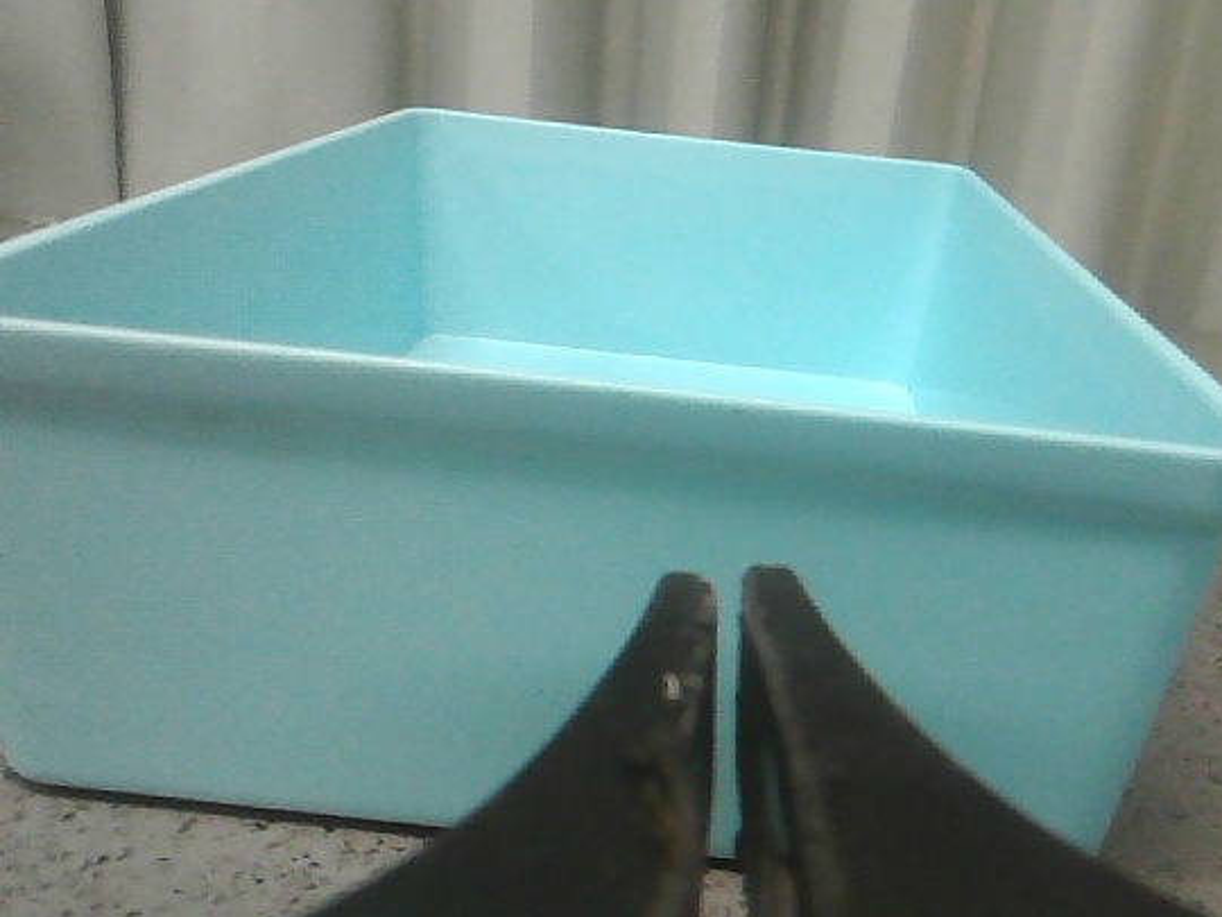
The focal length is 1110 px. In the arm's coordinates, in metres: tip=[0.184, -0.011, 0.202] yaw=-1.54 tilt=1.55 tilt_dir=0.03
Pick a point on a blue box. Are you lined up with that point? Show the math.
Blue box: at (379, 404)
Going straight down, the gripper lands: below the picture
Error right in the picture ≈ -0.058 m
Error up in the picture ≈ 0.079 m
Picture right, in the arm's axes = (cos(yaw), sin(yaw)) = (cos(-1.54), sin(-1.54)) = (0.031, -1.000)
Picture up, in the arm's axes = (-sin(yaw), cos(yaw)) = (1.000, 0.031)
Move = error right × picture right + error up × picture up = -0.058 × (0.031, -1.000) + 0.079 × (1.000, 0.031) = (0.077, 0.060) m
Goal = tip + move = (0.184, -0.011) + (0.077, 0.060) = (0.261, 0.049) m
Distance to move = √(0.077² + 0.060²) = 0.098 m
Lined up (within 0.02 m)? 0.098 ≥ 0.02, so no
